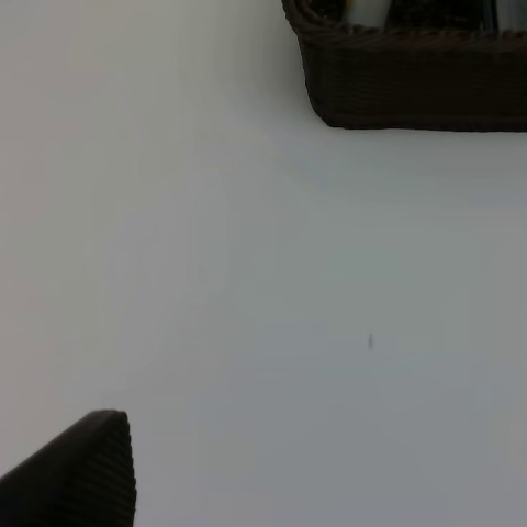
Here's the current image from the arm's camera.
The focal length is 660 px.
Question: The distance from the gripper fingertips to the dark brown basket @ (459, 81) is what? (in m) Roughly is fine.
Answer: 0.40 m

